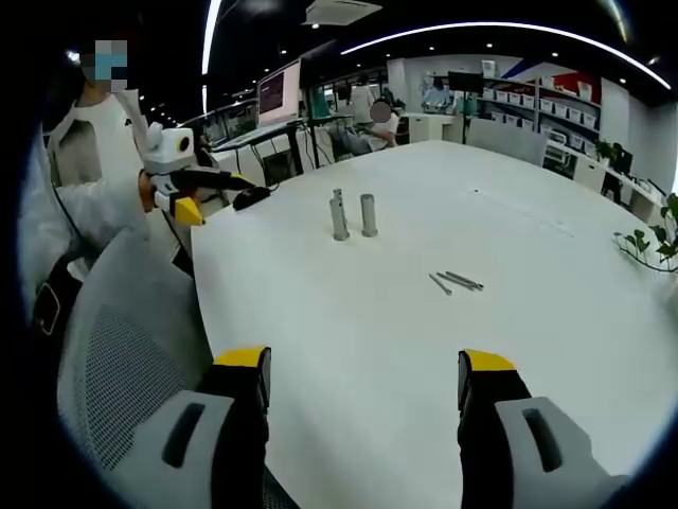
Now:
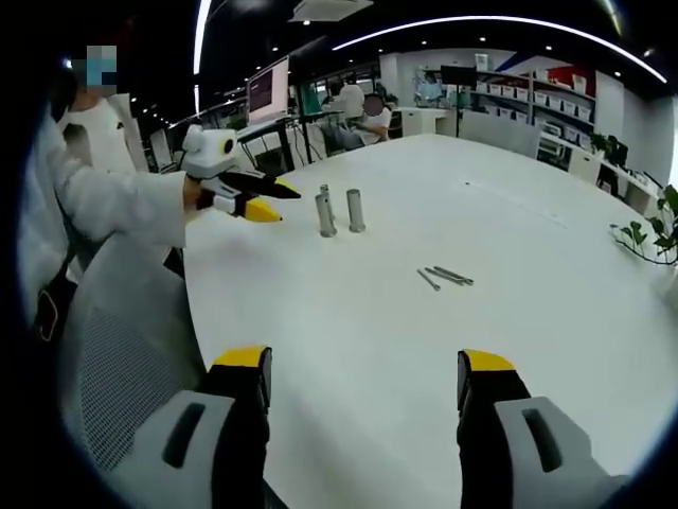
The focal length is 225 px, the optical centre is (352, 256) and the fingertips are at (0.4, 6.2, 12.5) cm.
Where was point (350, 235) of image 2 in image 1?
[362, 240]
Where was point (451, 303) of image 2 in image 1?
[461, 308]
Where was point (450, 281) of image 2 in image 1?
[461, 286]
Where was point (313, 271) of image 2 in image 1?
[326, 274]
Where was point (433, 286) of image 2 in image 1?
[445, 291]
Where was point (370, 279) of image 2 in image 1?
[382, 283]
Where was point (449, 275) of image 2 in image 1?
[461, 280]
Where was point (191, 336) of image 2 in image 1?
[201, 336]
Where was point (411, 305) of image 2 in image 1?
[423, 309]
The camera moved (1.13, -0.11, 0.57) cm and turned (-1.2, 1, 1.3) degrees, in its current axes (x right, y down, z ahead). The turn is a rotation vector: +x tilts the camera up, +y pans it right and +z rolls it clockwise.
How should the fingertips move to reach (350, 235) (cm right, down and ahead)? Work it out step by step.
Match in image 1: (362, 240)
Lens distortion: small
Corrected for the turn = (362, 240) rotated by (1.2, -1, -1.3) degrees = (358, 235)
Parallax in x = 358 - 350 = 8 px, too small to triangulate
Depth by eye ≈ 34.3 cm
Right of the camera = (x - centre x) * depth / focal length = (350 - 352) * 34.3 / 225 = -0.3 cm
Down from the camera = (y - centre y) * depth / focal length = (235 - 256) * 34.3 / 225 = -3.2 cm
From the fingertips = (right, down, depth) - fingertips = (-0.3, -3.2, 34.3) - (0.4, 6.2, 12.5) = (-0.7, -9.4, 21.8) cm
If I closed now, would that point be between the fingertips? no
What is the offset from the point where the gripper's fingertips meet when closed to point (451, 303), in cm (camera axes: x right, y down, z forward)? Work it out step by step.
Match in image 1: (461, 308)
Lens distortion: small
Corrected for the turn = (461, 308) rotated by (1.2, -1, -1.3) degrees = (457, 300)
Parallax in x = 457 - 451 = 6 px, too small to triangulate
Depth by eye ≈ 22.2 cm
Right of the camera ≈ 10.7 cm
Down from the camera ≈ 5.1 cm
From the fingertips = (right, down, depth) - fingertips = (10.7, 5.1, 22.2) - (0.4, 6.2, 12.5) = (10.3, -1.1, 9.7) cm
If I closed now, would that point be between the fingertips? no
